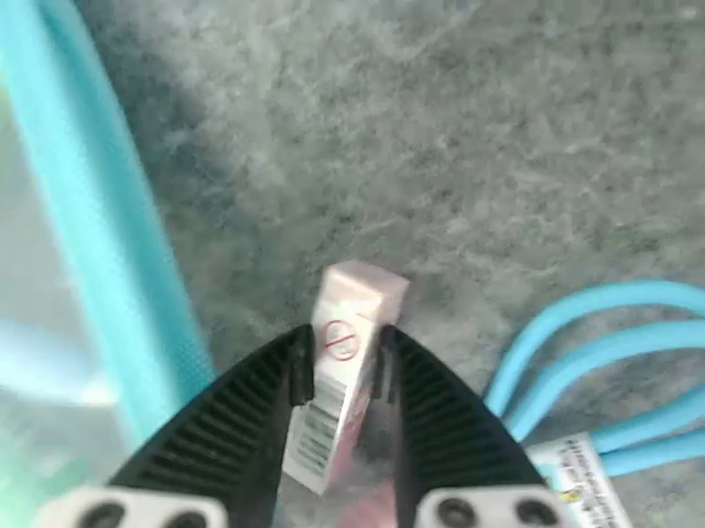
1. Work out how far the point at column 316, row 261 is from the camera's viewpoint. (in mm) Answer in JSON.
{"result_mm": 130}
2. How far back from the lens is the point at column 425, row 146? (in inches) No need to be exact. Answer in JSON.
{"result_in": 4}
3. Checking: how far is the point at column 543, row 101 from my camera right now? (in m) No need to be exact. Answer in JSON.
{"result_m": 0.11}
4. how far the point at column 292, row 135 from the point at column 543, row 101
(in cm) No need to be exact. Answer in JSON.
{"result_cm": 6}
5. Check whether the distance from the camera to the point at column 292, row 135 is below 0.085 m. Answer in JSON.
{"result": false}
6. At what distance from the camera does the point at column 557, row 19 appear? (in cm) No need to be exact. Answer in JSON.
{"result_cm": 10}
